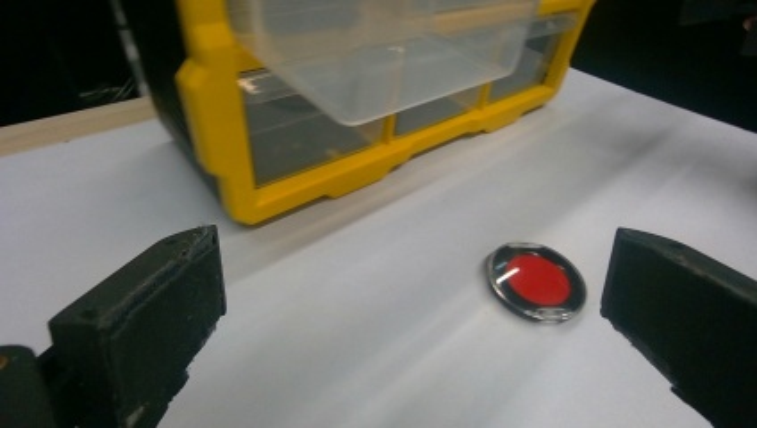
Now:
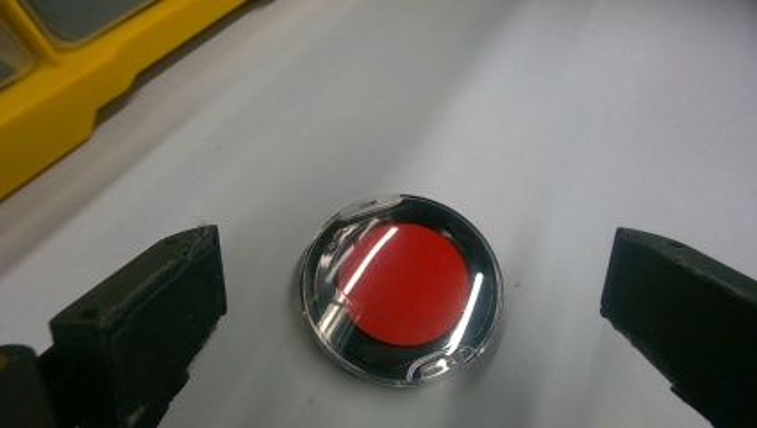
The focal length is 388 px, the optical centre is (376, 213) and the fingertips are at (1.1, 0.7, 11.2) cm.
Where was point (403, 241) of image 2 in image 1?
[539, 264]
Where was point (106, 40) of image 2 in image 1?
[408, 137]
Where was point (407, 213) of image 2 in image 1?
[543, 253]
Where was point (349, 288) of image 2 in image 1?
[510, 273]
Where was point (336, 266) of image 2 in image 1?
[504, 263]
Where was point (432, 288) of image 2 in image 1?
[550, 285]
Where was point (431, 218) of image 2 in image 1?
[555, 259]
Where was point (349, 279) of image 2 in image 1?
[510, 270]
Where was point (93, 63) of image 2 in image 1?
[402, 146]
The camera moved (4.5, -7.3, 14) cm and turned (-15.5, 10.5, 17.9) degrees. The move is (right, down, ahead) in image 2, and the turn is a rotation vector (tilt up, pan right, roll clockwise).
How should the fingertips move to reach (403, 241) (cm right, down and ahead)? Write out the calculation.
Match in image 1: (539, 264)
Lens distortion: small
Without the rotation = (539, 264) rotated by (15.5, -10.5, -17.9) degrees = (454, 120)
Parallax in y = 120 - 241 = -121 px
Pixels from centre = 120 - 213 = -93 px
Depth = (focal length · move down - pixels from centre · move ahead) / parallax = (388 · (-7.3) - (-93) · 14) / (-121) = (-2832.4 - (-1302)) / (-121) = -1530.4 / (-121) = 12.6 cm
Right of the camera = (x - centre x) · depth / focal length = (403 - 376) · 12.6 / 388 = 0.9 cm
Down from the camera = (y - centre y) · depth / focal length = (241 - 213) · 12.6 / 388 = 0.9 cm
From the fingertips = (right, down, depth) - fingertips = (0.9, 0.9, 12.6) - (1.1, 0.7, 11.2) = (-0.2, 0.2, 1.4) cm
Is that point where the fingertips would close? maybe
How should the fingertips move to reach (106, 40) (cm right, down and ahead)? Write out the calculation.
Match in image 1: (408, 137)
Lens distortion: small
Without the rotation = (408, 137) rotated by (15.5, -10.5, -17.9) degrees = (292, 24)
Parallax in x = 292 - 106 = 186 px
Pixels from centre = 292 - 376 = -84 px
Depth = (focal length · move right - pixels from centre · move ahead) / parallax = (388 · 4.5 - (-84) · 14) / 186 = (1746 - (-1176)) / 186 = 2922 / 186 = 15.7 cm
Right of the camera ≈ -11.1 cm
Down from the camera ≈ -7.2 cm
From the fingertips = (right, down, depth) - fingertips = (-11.1, -7.2, 15.7) - (1.1, 0.7, 11.2) = (-12.2, -7.9, 4.5) cm
Is that point where the fingertips would close? no
